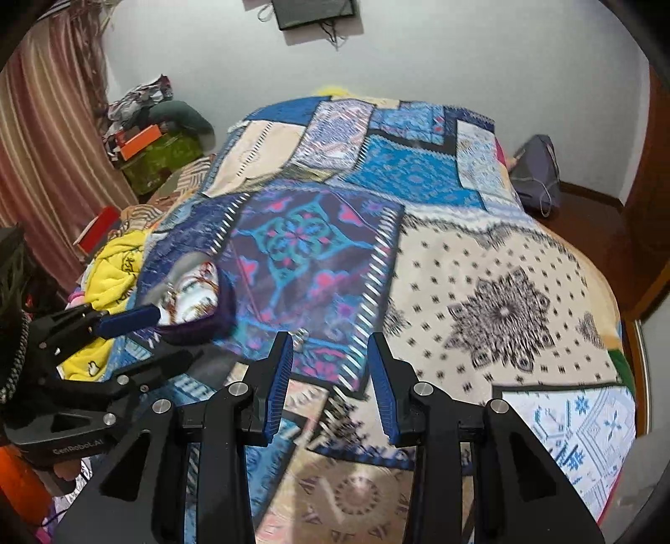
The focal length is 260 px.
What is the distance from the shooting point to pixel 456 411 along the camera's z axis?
0.208 feet

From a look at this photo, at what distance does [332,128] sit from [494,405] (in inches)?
26.94

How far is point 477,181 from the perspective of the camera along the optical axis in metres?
0.468

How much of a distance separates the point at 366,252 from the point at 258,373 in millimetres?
186

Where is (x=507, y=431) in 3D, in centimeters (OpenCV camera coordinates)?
(5.1, 4.3, 4.9)

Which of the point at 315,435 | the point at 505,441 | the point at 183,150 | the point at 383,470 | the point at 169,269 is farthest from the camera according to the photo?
the point at 183,150

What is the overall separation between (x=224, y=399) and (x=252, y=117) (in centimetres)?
78.7

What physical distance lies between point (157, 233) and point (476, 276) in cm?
54.0

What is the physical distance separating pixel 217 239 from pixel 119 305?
0.349 meters

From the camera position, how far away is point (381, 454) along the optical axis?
0.137 m

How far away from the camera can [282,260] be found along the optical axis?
0.268 m

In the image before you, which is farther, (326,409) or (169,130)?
(169,130)

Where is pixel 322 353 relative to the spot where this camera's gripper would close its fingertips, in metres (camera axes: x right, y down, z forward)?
(-0.004, 0.028, 0.083)

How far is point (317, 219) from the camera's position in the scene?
28.8cm

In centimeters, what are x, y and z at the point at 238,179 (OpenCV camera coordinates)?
(-20.7, -22.8, 55.2)

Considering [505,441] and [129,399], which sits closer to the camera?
[505,441]

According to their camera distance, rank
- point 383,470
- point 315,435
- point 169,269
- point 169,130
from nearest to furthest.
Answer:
1. point 383,470
2. point 315,435
3. point 169,269
4. point 169,130

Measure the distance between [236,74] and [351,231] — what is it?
1.556m

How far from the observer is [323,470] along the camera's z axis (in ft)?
0.474

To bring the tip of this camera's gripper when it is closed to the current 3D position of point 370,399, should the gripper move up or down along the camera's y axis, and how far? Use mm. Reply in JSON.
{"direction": "down", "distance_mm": 57}

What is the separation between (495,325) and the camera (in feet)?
0.533

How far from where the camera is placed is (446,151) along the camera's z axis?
1.709ft

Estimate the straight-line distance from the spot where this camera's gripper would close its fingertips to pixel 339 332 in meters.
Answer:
0.097

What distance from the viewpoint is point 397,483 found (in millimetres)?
119

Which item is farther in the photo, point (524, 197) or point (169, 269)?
point (524, 197)

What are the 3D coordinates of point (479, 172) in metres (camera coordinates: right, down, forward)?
(0.352, -0.240, 0.487)

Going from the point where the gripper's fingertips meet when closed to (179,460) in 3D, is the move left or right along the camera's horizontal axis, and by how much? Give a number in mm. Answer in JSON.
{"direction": "left", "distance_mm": 42}
